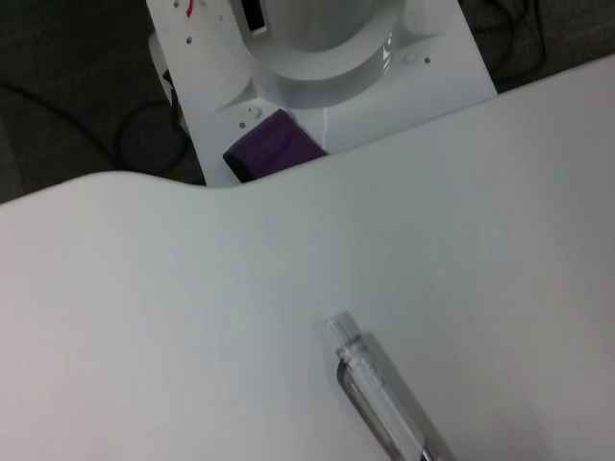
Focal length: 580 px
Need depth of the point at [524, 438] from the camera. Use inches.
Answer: Estimated at 8.4 in.
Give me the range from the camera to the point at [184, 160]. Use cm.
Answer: Depth: 105.5 cm.
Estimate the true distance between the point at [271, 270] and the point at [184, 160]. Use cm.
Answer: They're about 86.7 cm apart.
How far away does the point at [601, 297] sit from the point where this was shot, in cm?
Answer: About 22.0 cm.
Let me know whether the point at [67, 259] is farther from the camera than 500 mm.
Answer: no
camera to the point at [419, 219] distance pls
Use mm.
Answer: Approximately 229 mm.
